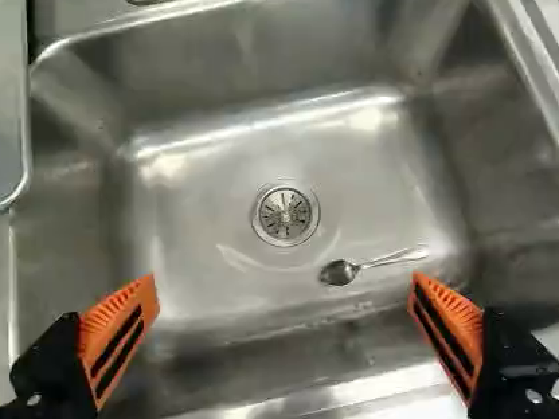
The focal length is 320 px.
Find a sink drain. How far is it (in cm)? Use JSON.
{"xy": [286, 214], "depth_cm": 51.6}
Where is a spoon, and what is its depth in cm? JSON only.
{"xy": [337, 273], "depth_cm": 48.9}
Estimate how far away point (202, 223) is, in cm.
51.4
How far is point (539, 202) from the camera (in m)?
0.34
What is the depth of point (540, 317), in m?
0.29
